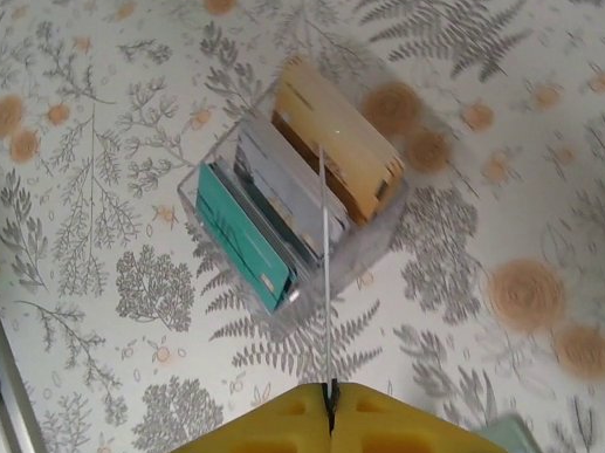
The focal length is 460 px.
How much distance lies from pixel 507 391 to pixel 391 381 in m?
0.064

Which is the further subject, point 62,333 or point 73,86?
point 73,86

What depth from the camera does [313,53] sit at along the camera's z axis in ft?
1.105

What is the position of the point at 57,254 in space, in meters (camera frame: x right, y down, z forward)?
(-0.183, 0.021, 0.349)

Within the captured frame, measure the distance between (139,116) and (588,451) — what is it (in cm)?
36.8

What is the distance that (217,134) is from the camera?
0.340 meters

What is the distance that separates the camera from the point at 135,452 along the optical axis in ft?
0.956

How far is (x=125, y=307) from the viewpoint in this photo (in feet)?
1.054

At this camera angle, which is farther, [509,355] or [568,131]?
[568,131]

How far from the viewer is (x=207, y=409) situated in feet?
0.938

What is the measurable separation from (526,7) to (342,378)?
0.272 metres

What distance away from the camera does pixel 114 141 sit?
1.195 ft

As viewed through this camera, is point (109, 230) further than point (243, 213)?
Yes

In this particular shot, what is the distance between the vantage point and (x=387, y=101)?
0.310 meters

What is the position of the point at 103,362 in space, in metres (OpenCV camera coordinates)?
(-0.135, 0.092, 0.315)

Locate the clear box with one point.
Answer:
[296,187]

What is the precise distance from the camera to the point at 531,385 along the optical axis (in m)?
0.241

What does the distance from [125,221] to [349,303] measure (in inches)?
6.96
